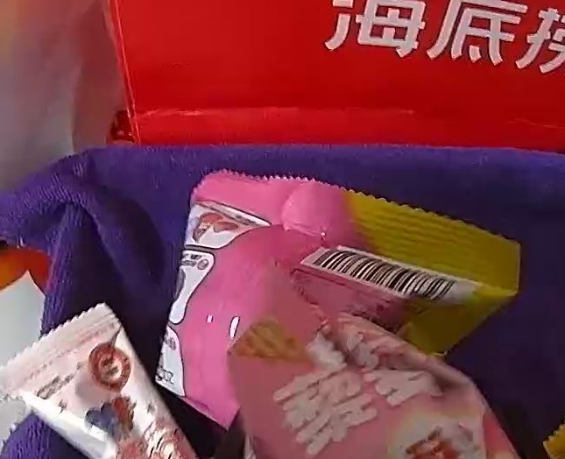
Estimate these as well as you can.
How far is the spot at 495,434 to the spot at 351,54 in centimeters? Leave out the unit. 12.4
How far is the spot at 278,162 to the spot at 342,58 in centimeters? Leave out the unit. 4.4
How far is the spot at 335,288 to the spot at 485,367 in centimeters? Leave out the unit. 9.5
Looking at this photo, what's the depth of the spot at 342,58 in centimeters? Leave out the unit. 16.7
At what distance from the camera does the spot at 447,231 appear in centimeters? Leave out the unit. 11.9
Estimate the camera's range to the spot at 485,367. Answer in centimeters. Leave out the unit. 18.0
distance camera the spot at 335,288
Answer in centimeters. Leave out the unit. 11.8
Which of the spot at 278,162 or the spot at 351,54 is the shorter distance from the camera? spot at 351,54
